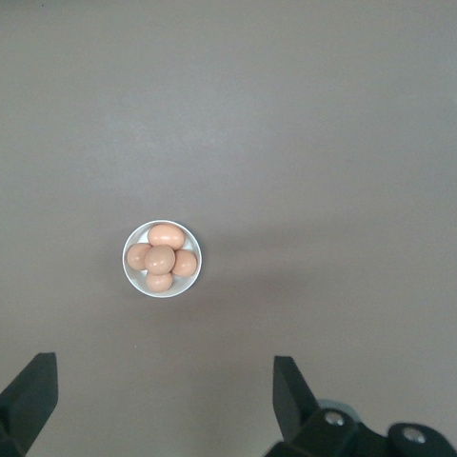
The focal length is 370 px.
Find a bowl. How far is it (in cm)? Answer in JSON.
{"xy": [129, 271], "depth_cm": 56.7}
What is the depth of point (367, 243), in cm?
59.6
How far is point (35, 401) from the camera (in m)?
0.129
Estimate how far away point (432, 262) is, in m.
0.598
